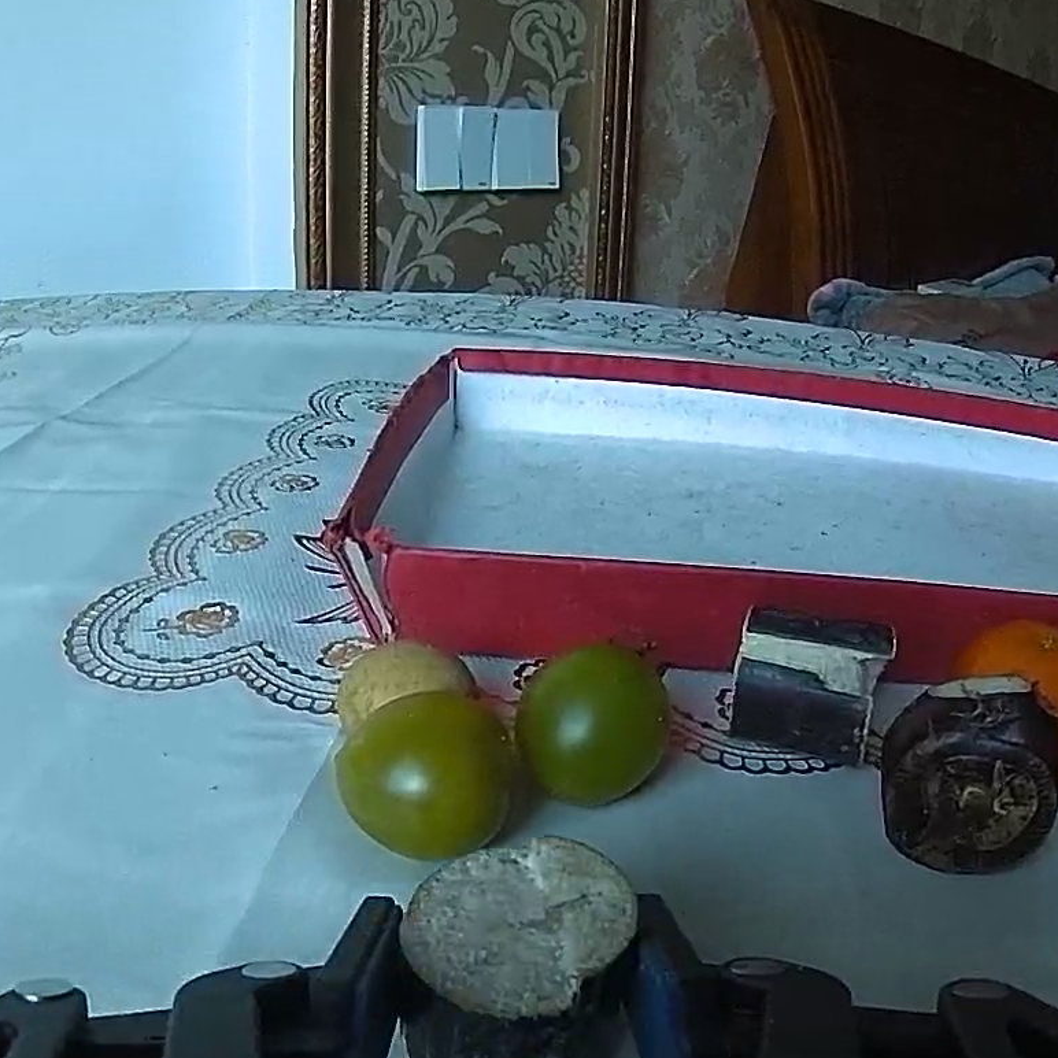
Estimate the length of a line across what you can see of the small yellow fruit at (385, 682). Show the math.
Actual size ≈ 2.8 cm
Edges: (337, 697), (461, 659)
Size in the image = sqrt((461 - 337)^2 + (697 - 659)^2) = 130 px
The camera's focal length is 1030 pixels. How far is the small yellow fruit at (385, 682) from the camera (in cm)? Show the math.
Depth = focal length * actual size / size in the image = 1030 * 2.8 / 130 = 22.2 cm
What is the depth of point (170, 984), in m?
0.169
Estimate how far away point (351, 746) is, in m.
0.199
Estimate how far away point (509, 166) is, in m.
0.977
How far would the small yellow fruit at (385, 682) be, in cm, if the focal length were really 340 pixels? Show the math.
Depth = focal length * actual size / size in the image = 340 * 2.8 / 130 = 7.3 cm
